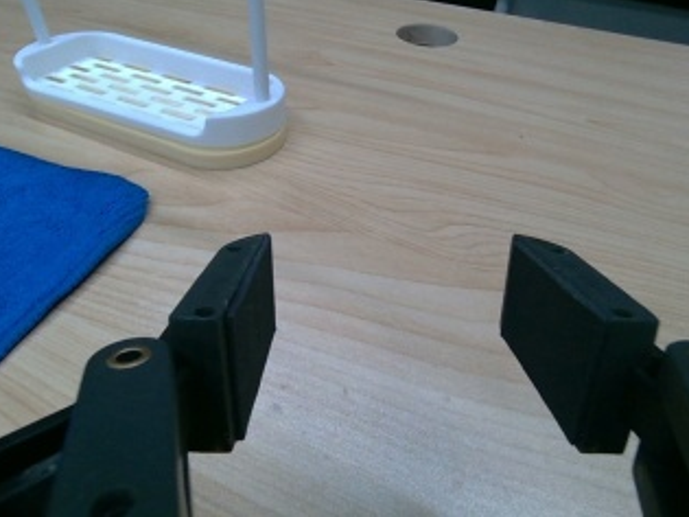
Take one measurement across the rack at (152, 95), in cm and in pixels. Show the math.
Actual span ≈ 15.0 cm
Edge pixels: (20, 79), (281, 79)
Span in the image = 281 − 20 = 261 px
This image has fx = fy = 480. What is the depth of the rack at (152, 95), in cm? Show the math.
Distance = focal length × actual span / span in the image = 480 × 15.0 / 261 = 27.6 cm
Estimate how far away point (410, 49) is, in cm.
36.2
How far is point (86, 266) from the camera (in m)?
0.187
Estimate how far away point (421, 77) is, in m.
0.327
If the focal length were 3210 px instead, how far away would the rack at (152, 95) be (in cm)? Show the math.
Distance = focal length × actual span / span in the image = 3210 × 15.0 / 261 = 184.5 cm
